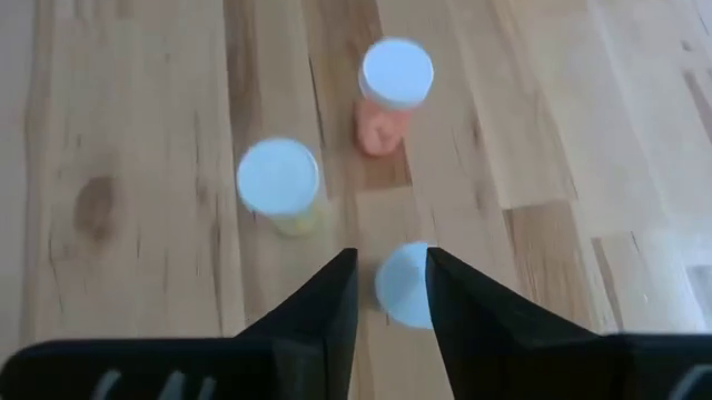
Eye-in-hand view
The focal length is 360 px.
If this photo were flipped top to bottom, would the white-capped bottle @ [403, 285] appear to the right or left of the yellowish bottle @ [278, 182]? Right
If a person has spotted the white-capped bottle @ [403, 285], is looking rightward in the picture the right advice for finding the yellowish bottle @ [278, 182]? No
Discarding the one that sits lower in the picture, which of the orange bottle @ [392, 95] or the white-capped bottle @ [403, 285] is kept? The orange bottle
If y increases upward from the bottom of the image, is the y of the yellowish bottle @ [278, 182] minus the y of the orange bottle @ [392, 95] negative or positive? Negative
